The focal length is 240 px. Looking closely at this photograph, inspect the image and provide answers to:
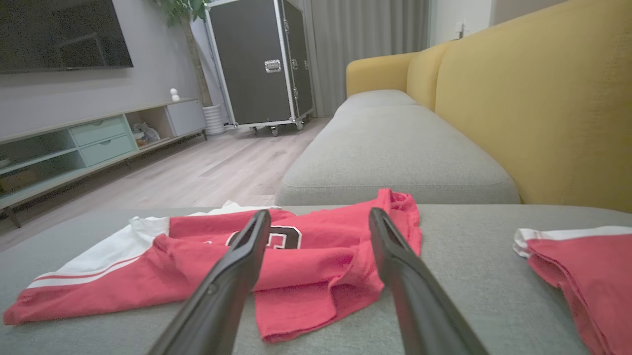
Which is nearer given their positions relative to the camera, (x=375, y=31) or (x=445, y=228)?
(x=445, y=228)

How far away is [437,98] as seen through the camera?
1320mm

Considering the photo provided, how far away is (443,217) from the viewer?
335 mm

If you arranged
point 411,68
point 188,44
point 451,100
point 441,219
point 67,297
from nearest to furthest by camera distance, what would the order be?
1. point 67,297
2. point 441,219
3. point 451,100
4. point 411,68
5. point 188,44

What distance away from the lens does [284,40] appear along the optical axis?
2270mm

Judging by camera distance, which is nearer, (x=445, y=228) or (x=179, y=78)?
(x=445, y=228)

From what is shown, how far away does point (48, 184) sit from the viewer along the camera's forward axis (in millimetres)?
1493

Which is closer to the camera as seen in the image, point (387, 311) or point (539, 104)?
point (387, 311)

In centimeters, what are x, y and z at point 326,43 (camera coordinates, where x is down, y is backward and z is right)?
(-201.3, -315.1, 12.5)

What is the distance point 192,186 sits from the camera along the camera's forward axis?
1601mm

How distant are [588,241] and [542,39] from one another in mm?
507

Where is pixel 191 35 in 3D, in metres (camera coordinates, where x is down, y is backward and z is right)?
(-1.903, -2.795, -1.470)

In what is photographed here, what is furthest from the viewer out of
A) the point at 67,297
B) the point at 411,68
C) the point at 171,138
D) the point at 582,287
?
the point at 171,138

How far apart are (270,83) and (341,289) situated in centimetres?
258.3

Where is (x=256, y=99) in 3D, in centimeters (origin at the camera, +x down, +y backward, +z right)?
(-102.3, -253.8, -62.3)

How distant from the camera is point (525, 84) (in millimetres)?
523

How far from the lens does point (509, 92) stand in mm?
586

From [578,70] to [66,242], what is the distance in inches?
35.41

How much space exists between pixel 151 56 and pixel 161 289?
127.91 inches

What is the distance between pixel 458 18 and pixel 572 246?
2.326 metres

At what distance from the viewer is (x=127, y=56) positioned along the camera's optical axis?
2.212 metres

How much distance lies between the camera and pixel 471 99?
831mm

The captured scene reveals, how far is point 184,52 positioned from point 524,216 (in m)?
3.790
